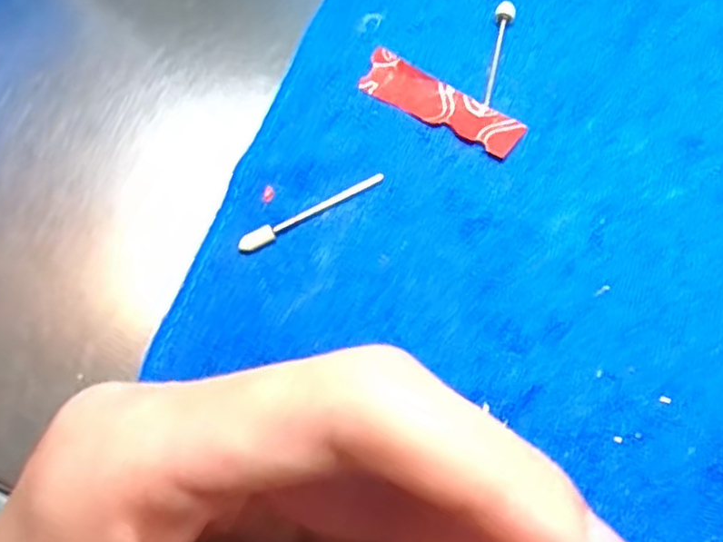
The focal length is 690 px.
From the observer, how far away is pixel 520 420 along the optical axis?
0.177 meters

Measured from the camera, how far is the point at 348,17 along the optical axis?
0.828 feet

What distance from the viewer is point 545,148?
0.693ft

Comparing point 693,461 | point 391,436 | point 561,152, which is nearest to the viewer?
point 391,436

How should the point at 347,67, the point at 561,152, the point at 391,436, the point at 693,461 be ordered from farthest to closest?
the point at 347,67
the point at 561,152
the point at 693,461
the point at 391,436

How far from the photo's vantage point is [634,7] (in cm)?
23.2

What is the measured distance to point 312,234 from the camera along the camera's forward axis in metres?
0.214

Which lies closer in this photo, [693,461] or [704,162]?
[693,461]

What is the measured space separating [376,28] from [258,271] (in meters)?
0.100

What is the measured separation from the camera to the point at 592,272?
0.191 metres

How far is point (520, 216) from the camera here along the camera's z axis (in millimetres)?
203

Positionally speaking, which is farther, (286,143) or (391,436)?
(286,143)

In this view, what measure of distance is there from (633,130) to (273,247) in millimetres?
118

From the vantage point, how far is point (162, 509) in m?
0.106

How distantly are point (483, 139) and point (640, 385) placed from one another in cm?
8.9

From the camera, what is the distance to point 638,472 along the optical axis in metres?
0.167

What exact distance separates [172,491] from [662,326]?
0.134 metres

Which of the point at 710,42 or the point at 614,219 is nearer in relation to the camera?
the point at 614,219

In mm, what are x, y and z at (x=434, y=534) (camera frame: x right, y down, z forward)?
(12, 42, 110)

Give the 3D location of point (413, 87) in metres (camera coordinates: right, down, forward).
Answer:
(0.018, -0.061, 0.230)

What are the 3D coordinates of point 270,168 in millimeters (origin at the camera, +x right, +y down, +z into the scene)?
(-29, -33, 225)

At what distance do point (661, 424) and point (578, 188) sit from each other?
2.90 inches

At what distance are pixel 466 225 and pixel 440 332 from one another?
0.035 m
